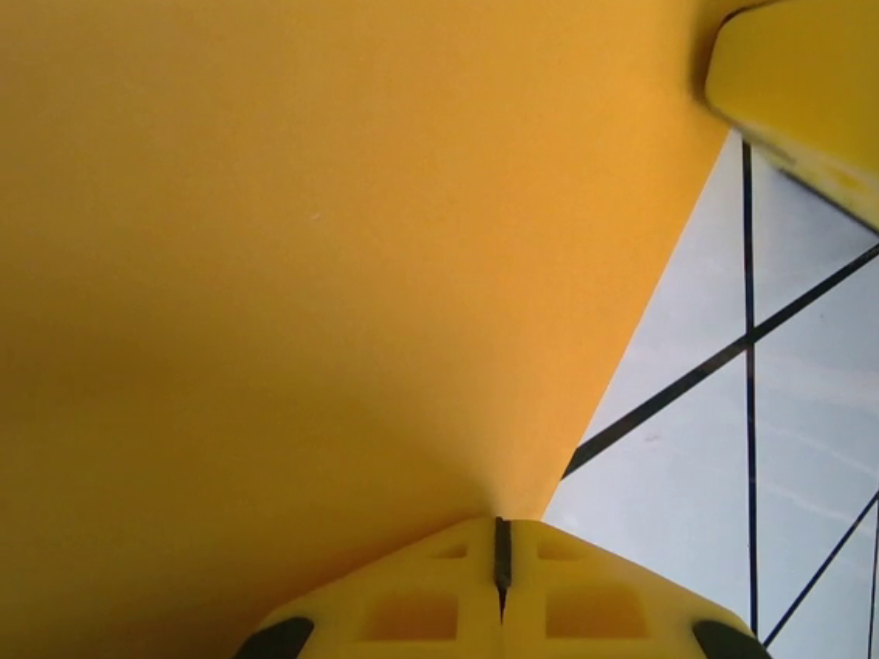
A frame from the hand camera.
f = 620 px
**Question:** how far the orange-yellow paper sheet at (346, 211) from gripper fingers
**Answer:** approximately 2.2 in

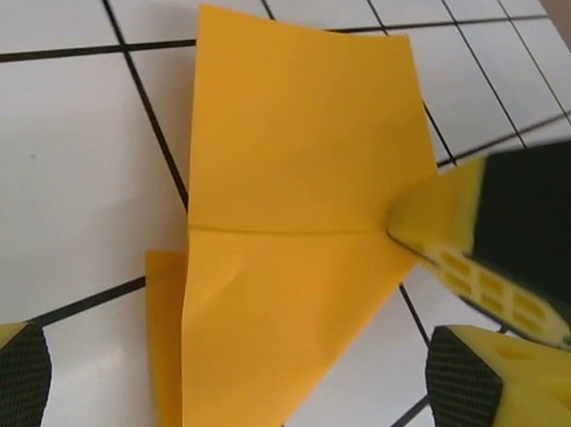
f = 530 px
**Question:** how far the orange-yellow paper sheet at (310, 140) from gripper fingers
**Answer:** approximately 5.3 in

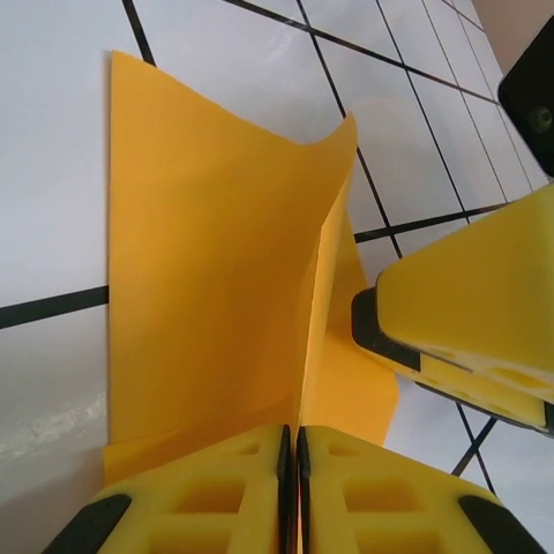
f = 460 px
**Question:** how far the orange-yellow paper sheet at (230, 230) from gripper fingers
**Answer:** approximately 2.6 in

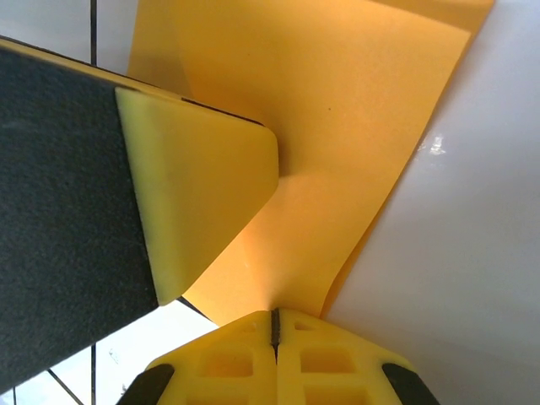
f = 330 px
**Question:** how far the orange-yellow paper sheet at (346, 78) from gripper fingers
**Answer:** approximately 2.6 in

